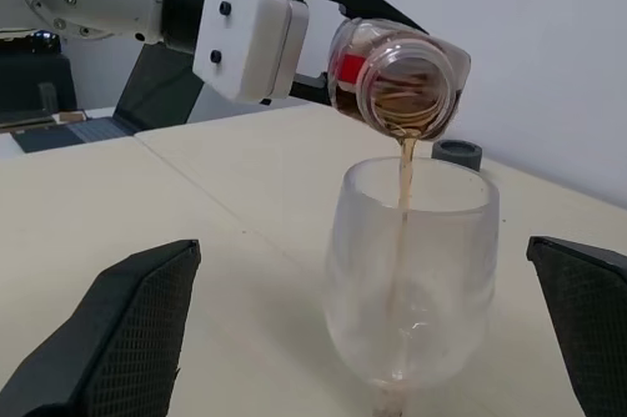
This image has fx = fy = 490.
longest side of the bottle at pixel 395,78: 5.9 cm.
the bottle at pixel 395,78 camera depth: 19.1 cm.
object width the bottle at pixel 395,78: 4.1 cm.
